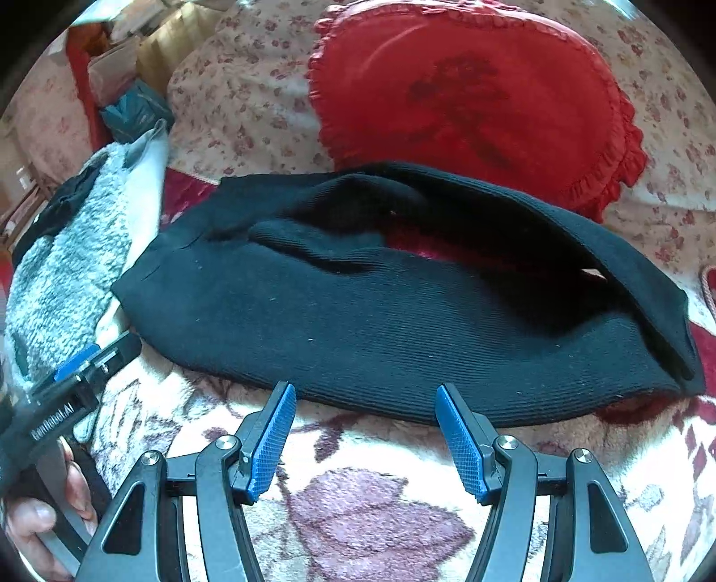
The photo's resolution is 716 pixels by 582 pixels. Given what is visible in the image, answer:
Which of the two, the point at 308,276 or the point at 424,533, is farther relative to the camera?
the point at 308,276

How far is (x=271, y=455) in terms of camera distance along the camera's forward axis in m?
0.081

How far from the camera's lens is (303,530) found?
4.37 inches

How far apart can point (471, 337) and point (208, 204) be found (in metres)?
0.351

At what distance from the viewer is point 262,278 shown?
0.642 ft

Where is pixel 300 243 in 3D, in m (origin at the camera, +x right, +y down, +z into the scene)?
(-0.047, -0.058, 0.208)

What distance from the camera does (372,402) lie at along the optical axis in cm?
13.2

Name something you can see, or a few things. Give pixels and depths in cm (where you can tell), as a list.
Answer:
- floral sheet (241, 103): 37.6 cm
- grey fleecy garment (66, 268)
- red heart-shaped ruffled cushion (470, 98): 18.4 cm

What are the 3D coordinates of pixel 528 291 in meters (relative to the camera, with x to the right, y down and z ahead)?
(0.113, -0.017, 0.160)

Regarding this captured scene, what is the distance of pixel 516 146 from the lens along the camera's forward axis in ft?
0.652

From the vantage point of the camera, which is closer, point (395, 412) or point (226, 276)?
point (395, 412)

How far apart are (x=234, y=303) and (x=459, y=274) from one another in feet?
0.525

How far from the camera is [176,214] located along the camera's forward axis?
328mm

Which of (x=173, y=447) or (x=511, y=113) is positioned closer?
(x=173, y=447)

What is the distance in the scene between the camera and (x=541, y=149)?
19.0 centimetres

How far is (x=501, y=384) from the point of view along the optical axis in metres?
0.121

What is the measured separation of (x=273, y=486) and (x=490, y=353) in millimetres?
141

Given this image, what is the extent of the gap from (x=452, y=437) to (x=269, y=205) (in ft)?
0.869
